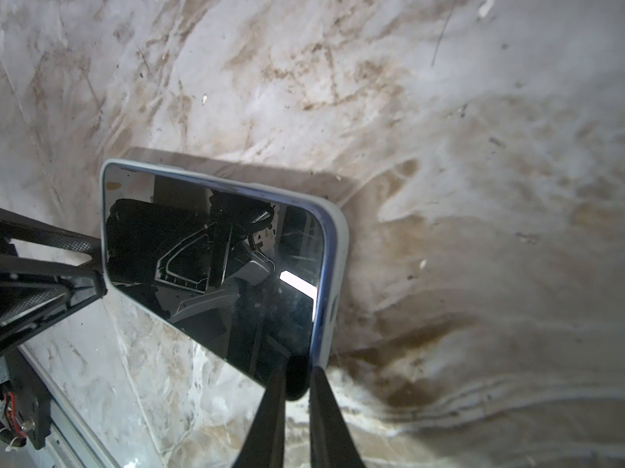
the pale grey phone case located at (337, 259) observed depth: 9.3 cm
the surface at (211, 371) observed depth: 14.1 cm
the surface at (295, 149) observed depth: 10.4 cm
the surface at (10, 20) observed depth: 20.0 cm
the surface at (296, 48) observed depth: 9.9 cm
